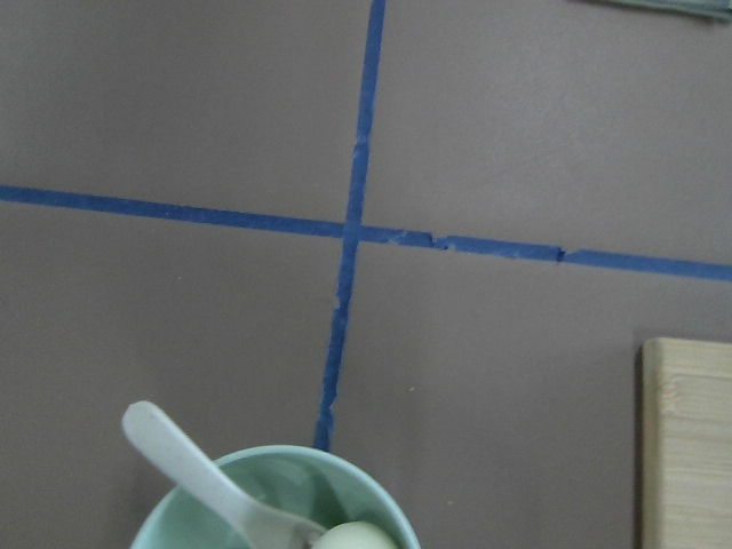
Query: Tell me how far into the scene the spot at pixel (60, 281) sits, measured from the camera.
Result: 0.316 m
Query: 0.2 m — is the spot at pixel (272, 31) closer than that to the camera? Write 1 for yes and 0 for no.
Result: 0
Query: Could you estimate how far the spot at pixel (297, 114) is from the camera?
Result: 0.340 m
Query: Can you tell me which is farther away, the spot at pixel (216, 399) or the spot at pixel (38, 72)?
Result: The spot at pixel (38, 72)
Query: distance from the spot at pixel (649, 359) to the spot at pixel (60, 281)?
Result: 0.346 m
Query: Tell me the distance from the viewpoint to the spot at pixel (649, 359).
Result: 0.298 m
